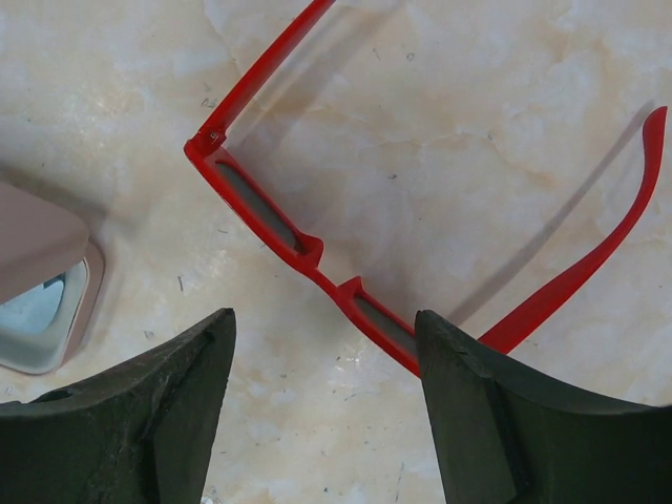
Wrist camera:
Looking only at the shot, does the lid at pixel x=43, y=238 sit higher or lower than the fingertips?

Higher.

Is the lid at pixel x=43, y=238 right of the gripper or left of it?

Left.

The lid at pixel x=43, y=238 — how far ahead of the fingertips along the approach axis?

1.7 cm.

